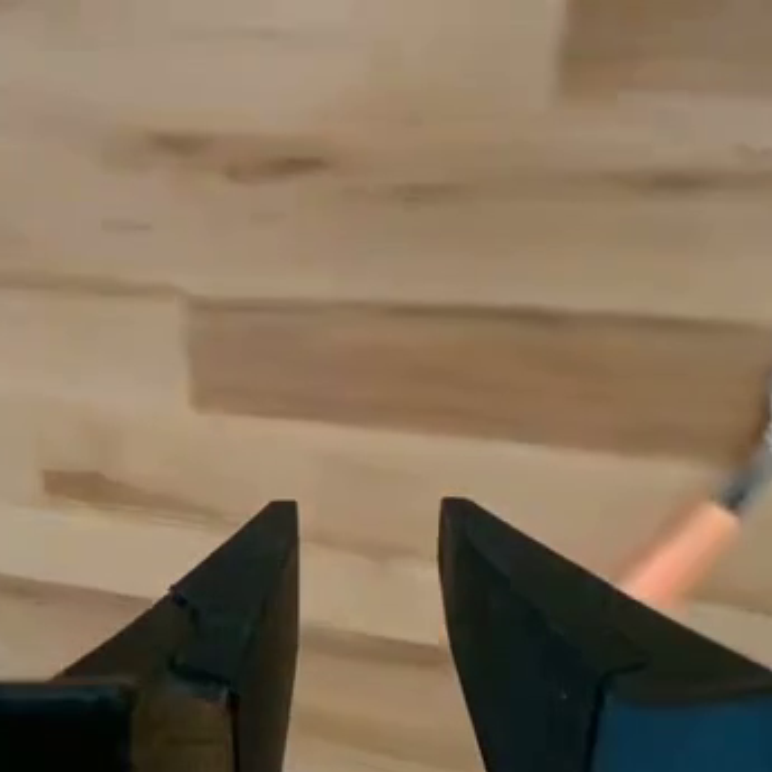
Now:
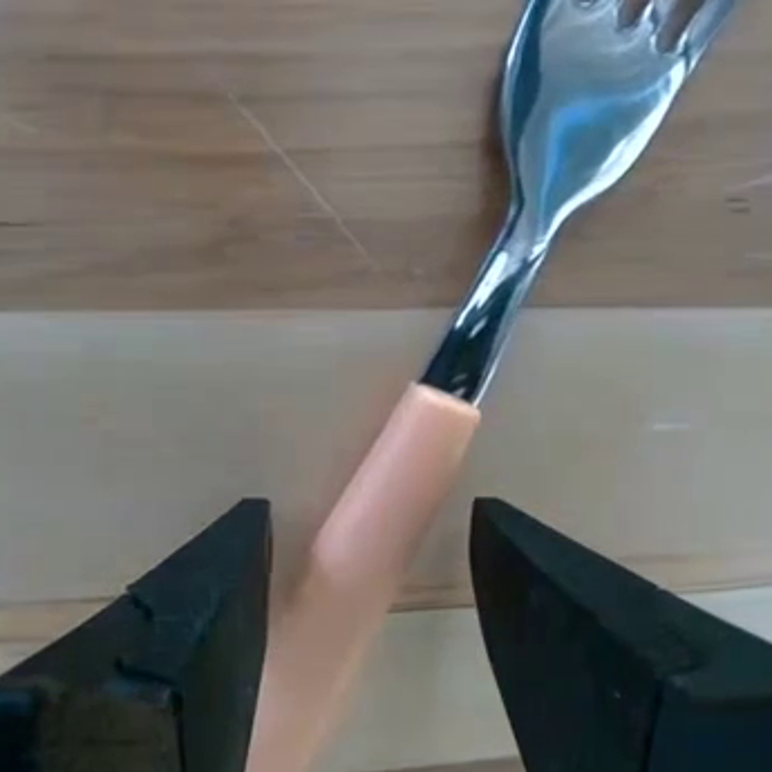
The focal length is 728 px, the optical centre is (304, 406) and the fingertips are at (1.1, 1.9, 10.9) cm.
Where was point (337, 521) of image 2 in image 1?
[653, 560]
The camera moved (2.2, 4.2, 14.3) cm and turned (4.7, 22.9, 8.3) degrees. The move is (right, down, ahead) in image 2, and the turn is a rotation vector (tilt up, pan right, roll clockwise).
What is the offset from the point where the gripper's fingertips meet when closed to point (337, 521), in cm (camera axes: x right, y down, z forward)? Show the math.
Match in image 1: (653, 560)
Lens distortion: small
Without the rotation = (653, 560) rotated by (-4.7, -22.9, -8.3) degrees = (363, 577)
Parallax in y = 577 - 521 = 56 px
Pixels from centre = 577 - 406 = 171 px
Depth = (focal length * move down - pixels from centre * move ahead) / parallax = (728 * 4.2 - 171 * 14.3) / 56 = (3057.6 - 2445.3) / 56 = 612.3 / 56 = 10.9 cm
Right of the camera = (x - centre x) * depth / focal length = (337 - 304) * 10.9 / 728 = 0.5 cm
Down from the camera = (y - centre y) * depth / focal length = (521 - 406) * 10.9 / 728 = 1.7 cm
From the fingertips = (right, down, depth) - fingertips = (0.5, 1.7, 10.9) - (1.1, 1.9, 10.9) = (-0.6, -0.2, 0.0) cm
Would the fingertips close on that exact spot? yes
